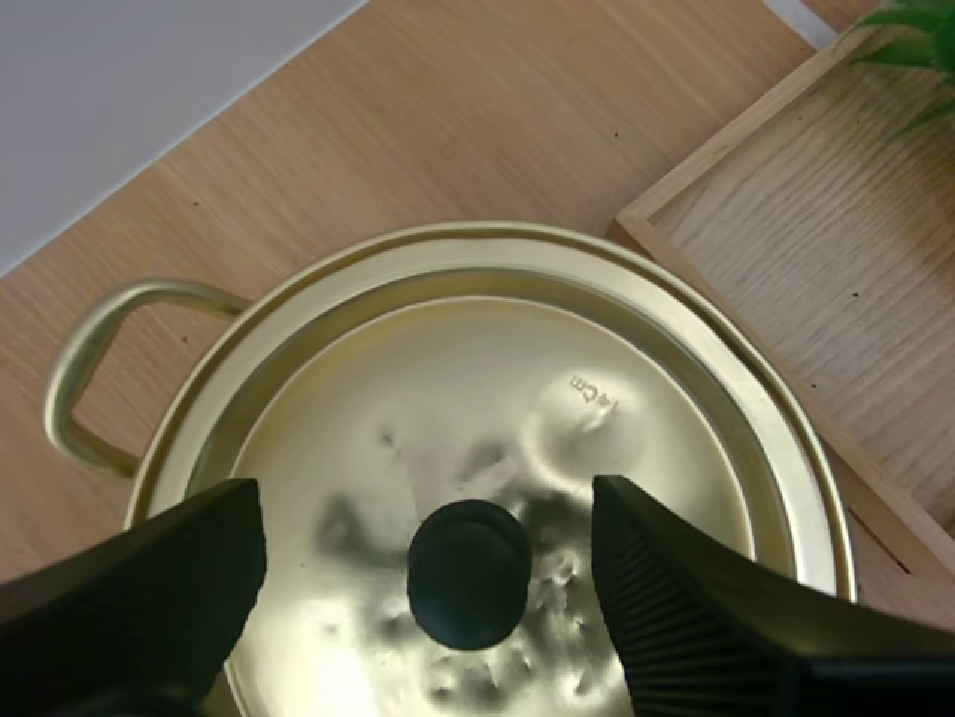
(1) Point to a black knob.
Solution: <470, 574>
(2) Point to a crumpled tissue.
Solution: not found
